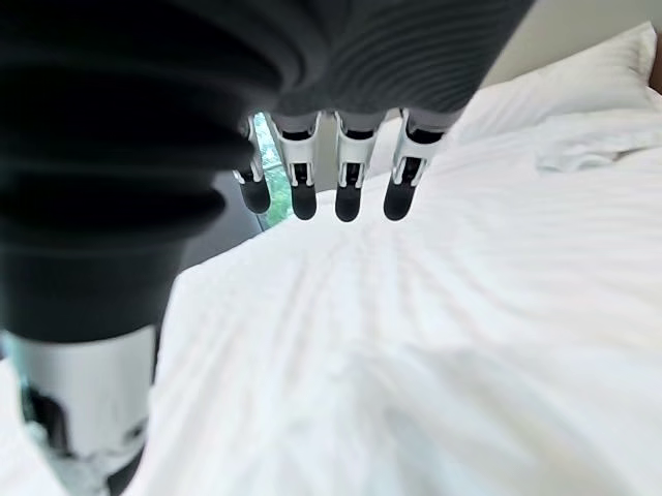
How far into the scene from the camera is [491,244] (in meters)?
0.384

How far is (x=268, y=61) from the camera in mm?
59

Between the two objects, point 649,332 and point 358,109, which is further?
point 649,332

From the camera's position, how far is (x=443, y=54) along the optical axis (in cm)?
7.4

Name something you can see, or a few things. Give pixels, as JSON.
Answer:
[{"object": "pillows", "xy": [563, 76]}]

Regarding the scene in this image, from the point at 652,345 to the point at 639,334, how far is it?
0.012m

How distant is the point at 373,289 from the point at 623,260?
0.746ft

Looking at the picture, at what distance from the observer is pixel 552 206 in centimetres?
41.2

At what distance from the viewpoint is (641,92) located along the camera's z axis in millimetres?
676

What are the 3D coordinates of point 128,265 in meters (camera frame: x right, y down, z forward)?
(-0.035, 0.000, 0.062)

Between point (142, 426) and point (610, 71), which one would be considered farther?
point (610, 71)

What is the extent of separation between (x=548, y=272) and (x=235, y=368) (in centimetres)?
32.7

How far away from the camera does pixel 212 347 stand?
0.426 meters

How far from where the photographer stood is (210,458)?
0.266 meters

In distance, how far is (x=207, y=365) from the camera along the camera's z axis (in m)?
0.392

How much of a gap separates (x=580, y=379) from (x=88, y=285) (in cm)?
25.7

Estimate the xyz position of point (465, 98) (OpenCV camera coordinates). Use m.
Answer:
(0.042, -0.046, 0.091)

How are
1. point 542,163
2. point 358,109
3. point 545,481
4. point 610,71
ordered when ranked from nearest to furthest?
point 358,109, point 545,481, point 542,163, point 610,71
